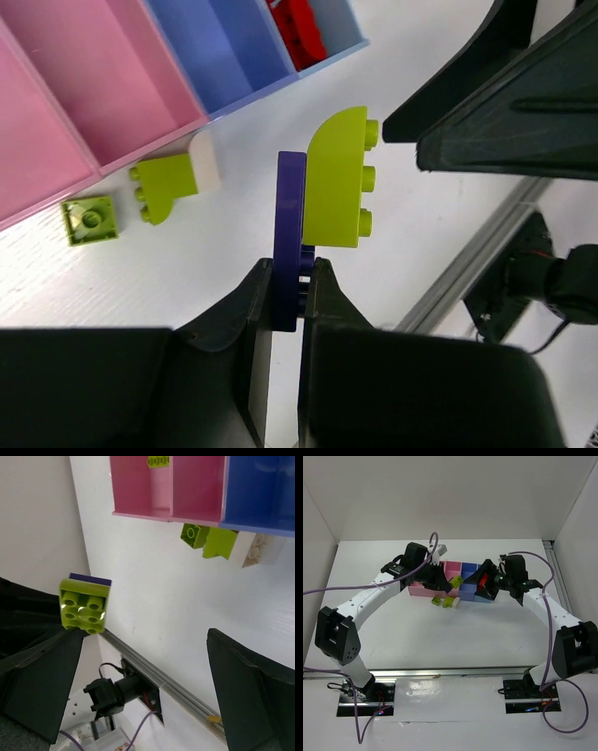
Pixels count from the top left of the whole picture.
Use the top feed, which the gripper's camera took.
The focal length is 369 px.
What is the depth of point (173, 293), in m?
0.308
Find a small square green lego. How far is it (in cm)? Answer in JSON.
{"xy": [90, 219], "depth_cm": 25.8}
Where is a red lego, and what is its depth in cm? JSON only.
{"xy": [296, 28], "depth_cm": 30.4}
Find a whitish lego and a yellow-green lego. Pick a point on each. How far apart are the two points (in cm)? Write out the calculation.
Whitish lego: pixel (209, 160), depth ≈ 28.3 cm
Yellow-green lego: pixel (335, 182), depth ≈ 12.3 cm
Offset in the image plane ≈ 9.0 cm
Depth offset = 28.3 - 12.3 = 16.0 cm
Straight-line distance = √(offset in the image plane² + depth offset²) = √(9.0² + 16.0²) = 18.4 cm
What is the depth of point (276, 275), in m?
0.126
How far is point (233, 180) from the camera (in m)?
0.325
